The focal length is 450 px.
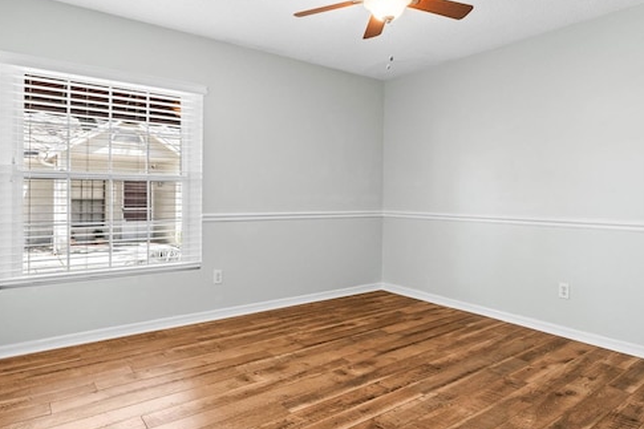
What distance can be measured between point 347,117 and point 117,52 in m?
2.36

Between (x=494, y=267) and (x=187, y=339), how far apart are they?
2.69 m

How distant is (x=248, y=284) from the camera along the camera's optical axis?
4099mm

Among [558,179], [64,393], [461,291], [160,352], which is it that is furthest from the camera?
[461,291]

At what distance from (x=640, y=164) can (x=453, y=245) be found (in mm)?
1704

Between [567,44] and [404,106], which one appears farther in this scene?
[404,106]

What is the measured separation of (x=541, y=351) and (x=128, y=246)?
313 cm

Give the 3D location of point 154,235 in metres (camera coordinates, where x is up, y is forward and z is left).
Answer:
(-0.17, 3.58, 1.35)

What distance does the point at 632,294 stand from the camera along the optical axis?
3.23 metres

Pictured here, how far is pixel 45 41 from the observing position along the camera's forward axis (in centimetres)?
300

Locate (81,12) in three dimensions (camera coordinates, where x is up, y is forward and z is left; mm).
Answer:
(1453, 3138, 1731)

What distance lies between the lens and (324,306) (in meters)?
4.39

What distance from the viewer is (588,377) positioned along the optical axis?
2.79 meters

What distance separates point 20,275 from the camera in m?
3.00

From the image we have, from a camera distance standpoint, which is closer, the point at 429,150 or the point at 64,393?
the point at 64,393

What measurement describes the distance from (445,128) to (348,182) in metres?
1.14

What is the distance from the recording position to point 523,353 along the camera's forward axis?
3182 mm

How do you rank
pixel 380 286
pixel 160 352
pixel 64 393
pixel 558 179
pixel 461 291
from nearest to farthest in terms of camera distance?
pixel 64 393 < pixel 160 352 < pixel 558 179 < pixel 461 291 < pixel 380 286

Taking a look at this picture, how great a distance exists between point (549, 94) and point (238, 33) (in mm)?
2594

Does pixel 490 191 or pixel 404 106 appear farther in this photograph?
pixel 404 106

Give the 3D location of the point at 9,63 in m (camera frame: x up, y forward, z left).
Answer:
(1.00, 2.87, 2.05)

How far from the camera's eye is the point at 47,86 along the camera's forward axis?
3.06m

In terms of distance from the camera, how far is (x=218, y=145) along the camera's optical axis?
3862 millimetres
